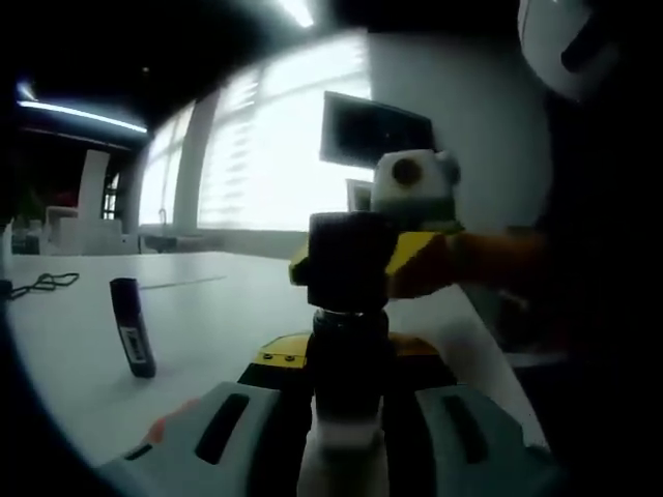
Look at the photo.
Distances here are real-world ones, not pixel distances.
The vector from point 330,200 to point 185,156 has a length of 213.7 centimetres.
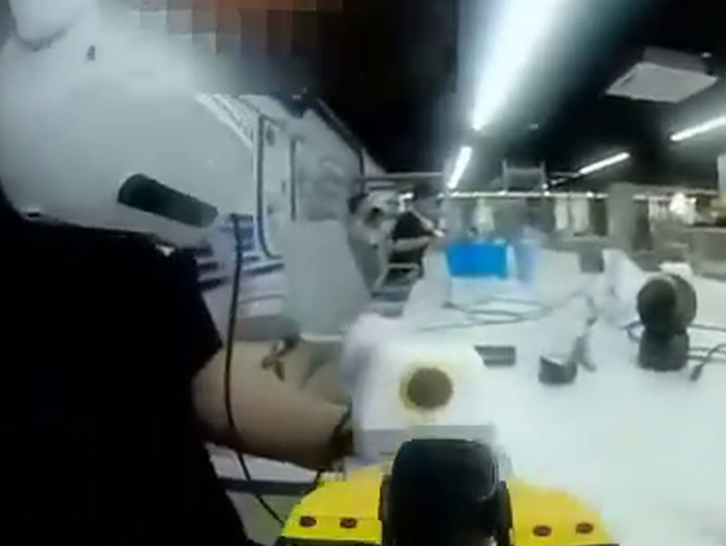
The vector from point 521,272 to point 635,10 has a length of 239.3 centimetres.
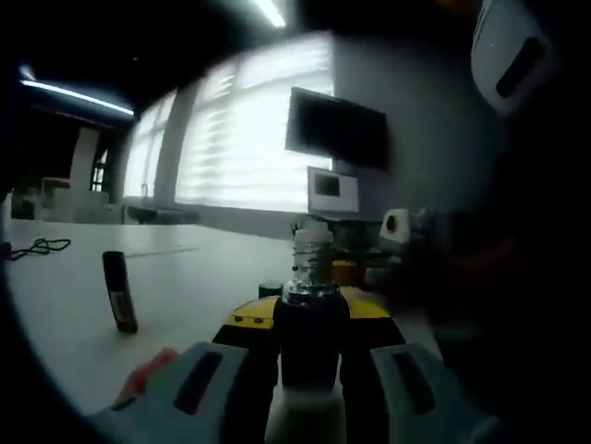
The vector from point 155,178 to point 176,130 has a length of 78.6 centimetres.
